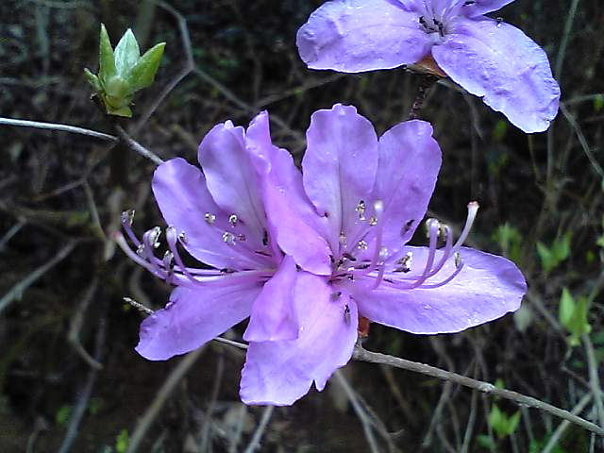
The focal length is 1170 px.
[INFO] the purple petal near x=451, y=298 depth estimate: 21.9 cm
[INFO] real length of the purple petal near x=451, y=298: 3.1 cm
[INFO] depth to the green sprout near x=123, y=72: 24.0 cm
